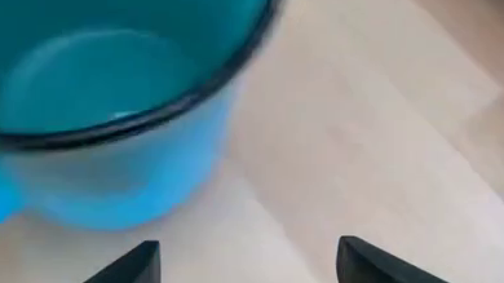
How far are the fingers' ends from the mug at (56,60) in inches? Answer in a sentence.
The gap is 5 inches.

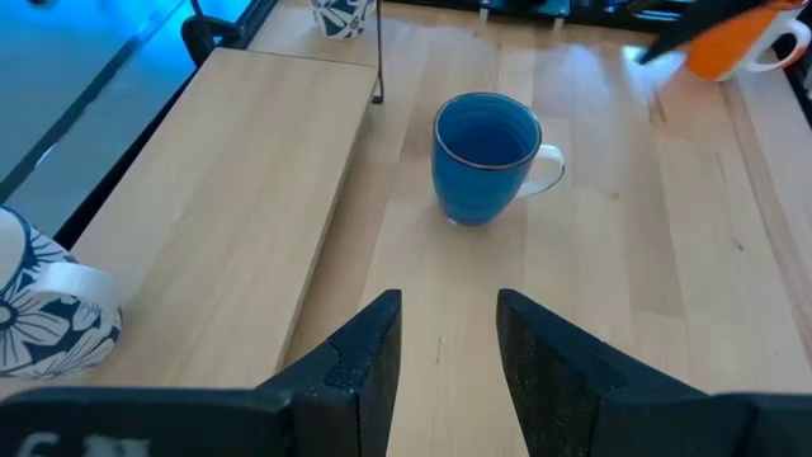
How far are the fingers' ends from the blue mug at (489,155) in inches? Answer in a sentence.
The gap is 11 inches.

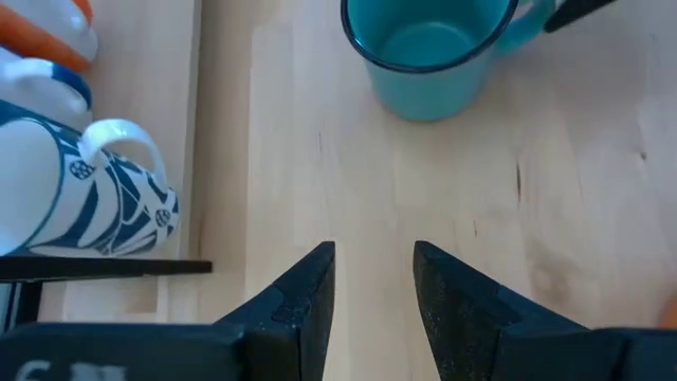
How far are the fingers' ends from the white mug at (74,196) in inches? Answer in a sentence.
The gap is 7 inches.

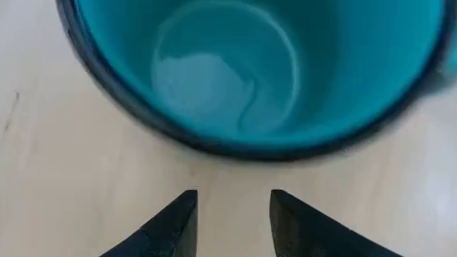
How far are the fingers' ends from the mug at (259,55) in inches? Answer in a sentence.
The gap is 4 inches.

